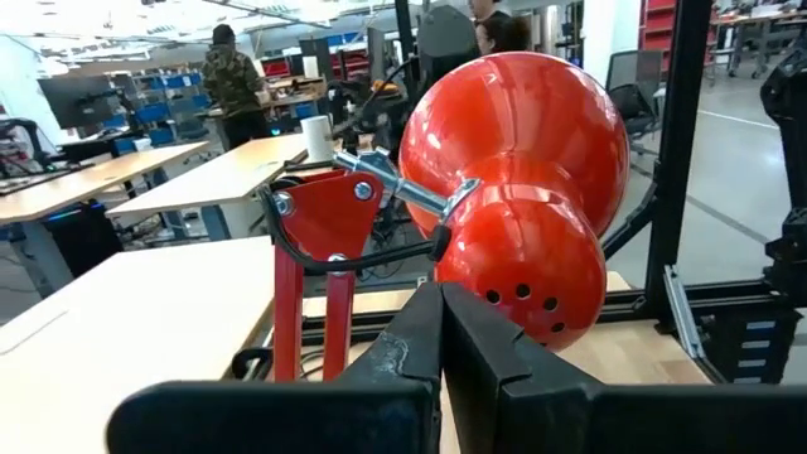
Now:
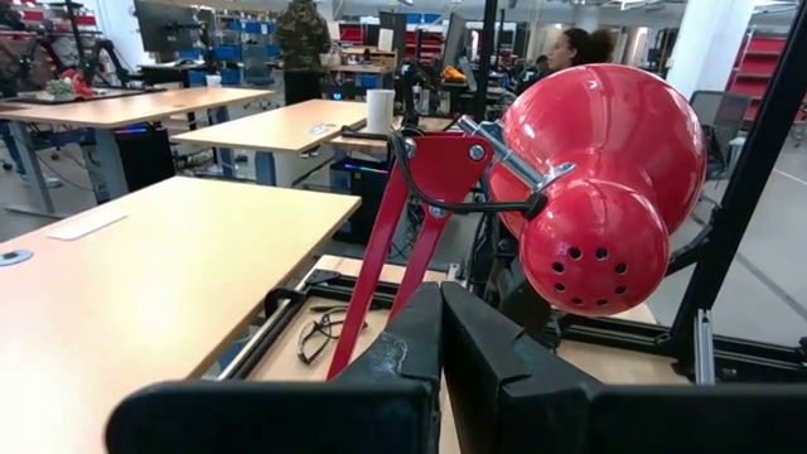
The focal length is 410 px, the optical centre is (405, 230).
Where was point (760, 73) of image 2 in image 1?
[664, 27]
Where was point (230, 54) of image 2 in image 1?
[158, 113]
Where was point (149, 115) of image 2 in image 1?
[79, 194]
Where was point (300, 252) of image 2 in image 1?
[261, 307]
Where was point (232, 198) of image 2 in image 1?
[181, 263]
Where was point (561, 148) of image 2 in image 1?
[470, 155]
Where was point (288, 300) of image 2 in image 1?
[257, 359]
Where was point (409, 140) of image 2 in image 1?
[282, 194]
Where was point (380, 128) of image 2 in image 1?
[322, 155]
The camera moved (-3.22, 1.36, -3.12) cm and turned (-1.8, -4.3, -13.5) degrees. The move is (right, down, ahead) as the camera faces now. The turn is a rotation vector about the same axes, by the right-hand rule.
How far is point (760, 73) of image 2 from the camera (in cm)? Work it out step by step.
Same point in image 1: (664, 27)
Lens distortion: small
Corrected for the turn = (664, 27) rotated by (1.8, 4.3, 13.5) degrees = (759, 74)
Parallax in x = 759 − 760 = -1 px, too small to triangulate
Depth ≈ 398.7 cm
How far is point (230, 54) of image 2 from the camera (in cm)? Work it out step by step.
Same point in image 1: (158, 113)
Lens distortion: small
Corrected for the turn = (158, 113) rotated by (1.8, 4.3, 13.5) degrees = (230, 54)
Parallax in x = 230 − 230 = 0 px, too small to triangulate
Depth ≈ 451.2 cm
